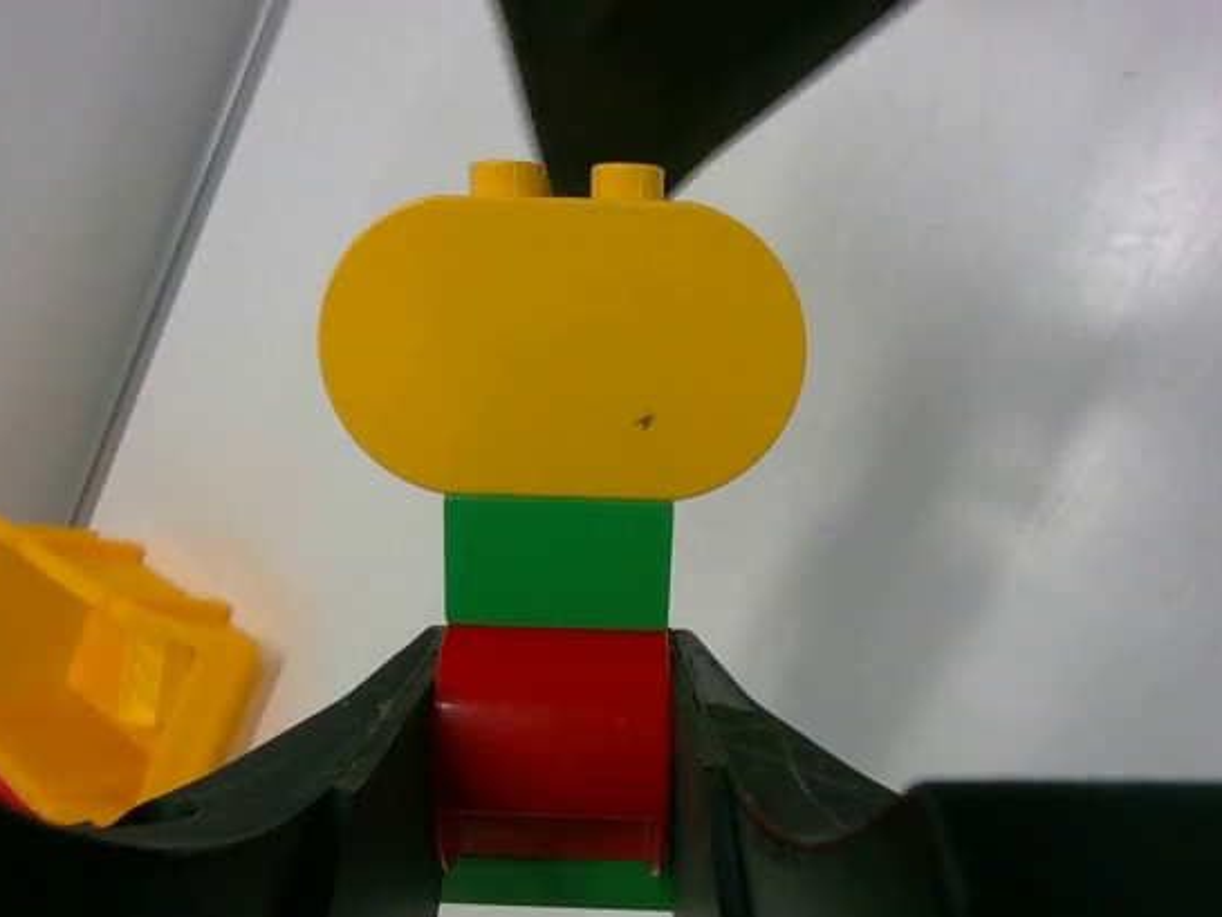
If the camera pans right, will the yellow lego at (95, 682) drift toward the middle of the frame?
no
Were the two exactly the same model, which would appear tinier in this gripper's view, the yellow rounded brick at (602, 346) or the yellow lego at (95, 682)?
the yellow lego
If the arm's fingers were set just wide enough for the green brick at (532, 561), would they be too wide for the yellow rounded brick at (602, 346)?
no
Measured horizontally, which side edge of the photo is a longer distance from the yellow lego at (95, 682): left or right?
right
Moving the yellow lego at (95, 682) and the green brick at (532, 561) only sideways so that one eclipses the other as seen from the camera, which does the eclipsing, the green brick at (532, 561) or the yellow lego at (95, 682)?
the green brick
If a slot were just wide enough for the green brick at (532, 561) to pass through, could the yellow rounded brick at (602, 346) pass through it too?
no
